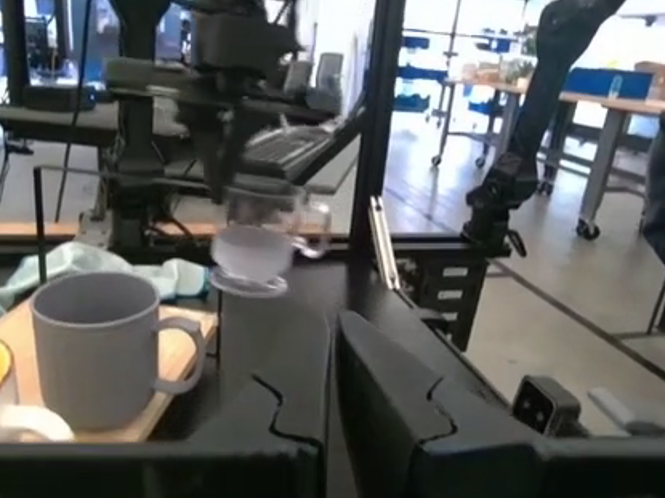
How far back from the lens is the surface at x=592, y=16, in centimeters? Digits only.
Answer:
71.5
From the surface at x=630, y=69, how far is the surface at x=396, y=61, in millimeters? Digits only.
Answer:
3524
